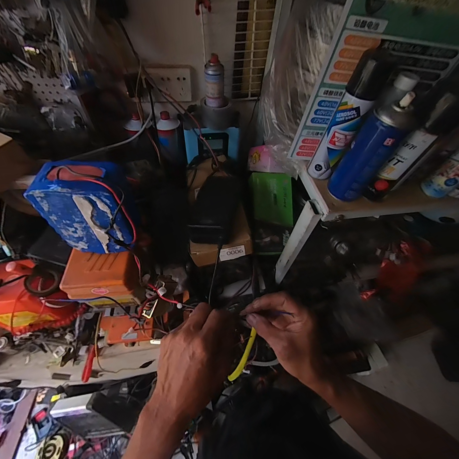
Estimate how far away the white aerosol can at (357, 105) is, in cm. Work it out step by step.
Edge pixels: (384, 49), (316, 178)
True size: about 26.1 cm
Size in the image = sqrt((384 - 316)^2 + (178 - 49)^2) = 146 px
Focal length: about 220 px
Distance = focal length * true size / size in the image = 220 * 26.1 / 146 = 39.3 cm
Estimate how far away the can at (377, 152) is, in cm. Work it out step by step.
Edge pixels: (413, 92), (332, 196)
True size: about 22.9 cm
Size in the image = sqrt((413 - 332)^2 + (196 - 92)^2) = 132 px
Distance = focal length * true size / size in the image = 220 * 22.9 / 132 = 38.2 cm
